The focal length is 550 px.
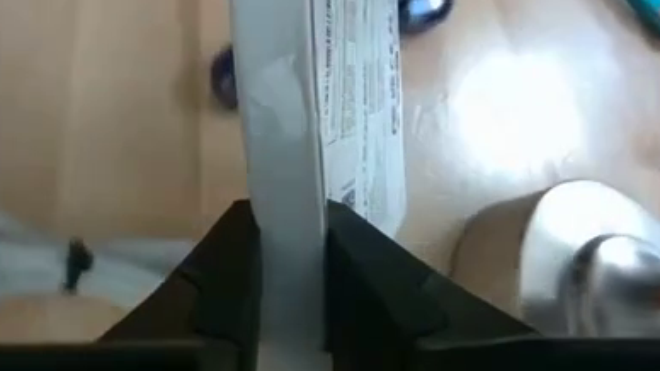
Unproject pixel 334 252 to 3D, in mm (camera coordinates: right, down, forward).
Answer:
(0, 11, 92)

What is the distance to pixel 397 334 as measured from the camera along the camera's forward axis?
0.070m

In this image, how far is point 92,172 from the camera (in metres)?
0.164

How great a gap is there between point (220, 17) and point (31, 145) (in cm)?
9.1

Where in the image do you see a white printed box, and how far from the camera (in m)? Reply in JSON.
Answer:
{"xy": [313, 74], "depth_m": 0.089}

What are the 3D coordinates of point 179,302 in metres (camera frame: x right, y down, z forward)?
(-0.018, 0.014, 0.066)

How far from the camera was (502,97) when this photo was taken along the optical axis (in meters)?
0.298

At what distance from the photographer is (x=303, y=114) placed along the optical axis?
90 mm

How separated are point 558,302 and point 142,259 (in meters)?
0.142

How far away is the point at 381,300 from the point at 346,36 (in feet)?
0.193

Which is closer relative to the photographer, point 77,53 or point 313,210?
point 313,210

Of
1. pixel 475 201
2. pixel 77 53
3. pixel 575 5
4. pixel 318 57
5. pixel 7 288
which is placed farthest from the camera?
pixel 575 5

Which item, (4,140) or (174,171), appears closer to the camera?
(4,140)

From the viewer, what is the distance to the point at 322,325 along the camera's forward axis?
9.6 cm

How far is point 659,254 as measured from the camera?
9.18 inches

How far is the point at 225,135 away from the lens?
196 mm

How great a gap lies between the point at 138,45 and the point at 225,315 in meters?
0.150

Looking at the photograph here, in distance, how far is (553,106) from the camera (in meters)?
0.322
